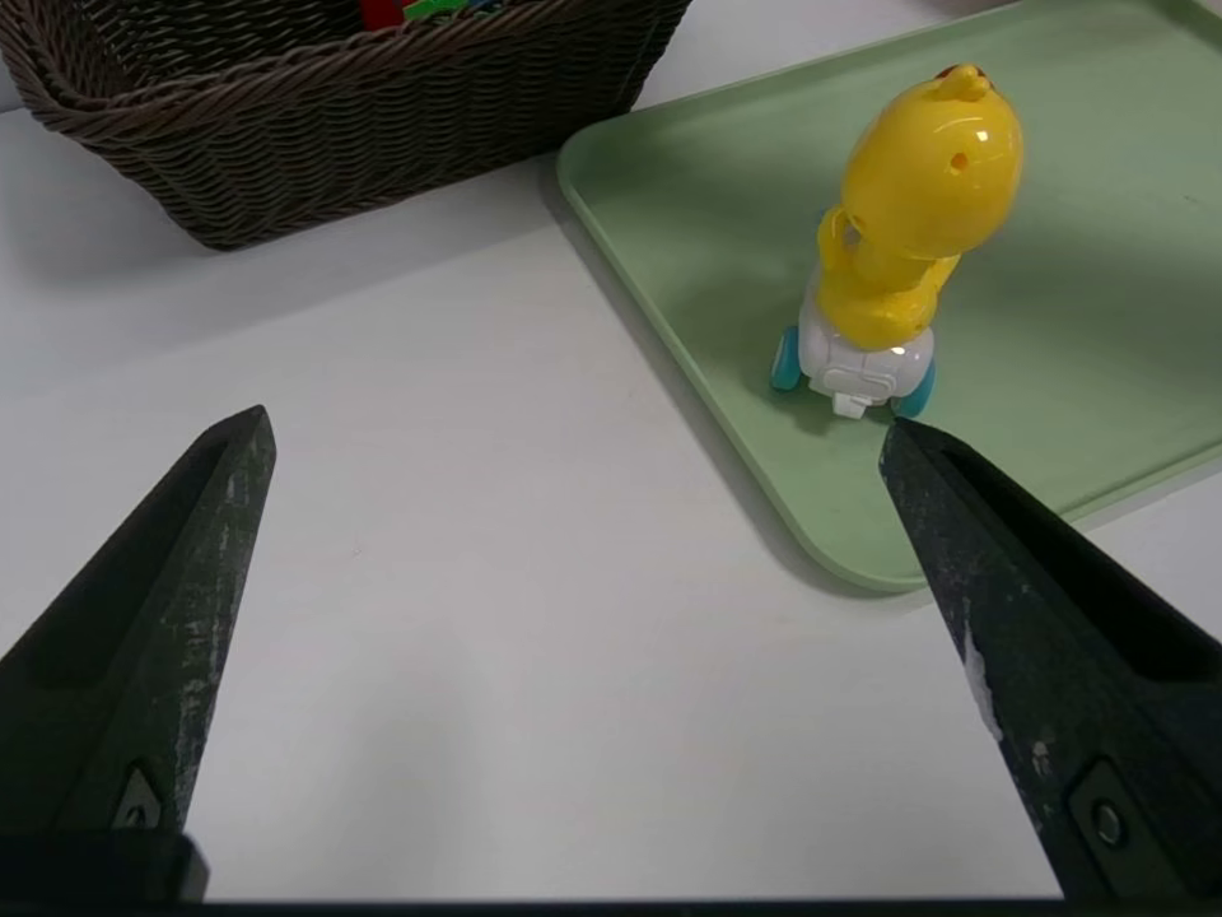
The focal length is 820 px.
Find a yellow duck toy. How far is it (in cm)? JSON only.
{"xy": [936, 163], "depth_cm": 23.6}
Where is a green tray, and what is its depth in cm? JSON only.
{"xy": [1133, 326], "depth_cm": 33.7}
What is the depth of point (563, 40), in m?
0.34
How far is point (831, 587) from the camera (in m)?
0.28
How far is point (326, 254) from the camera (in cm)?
37.9
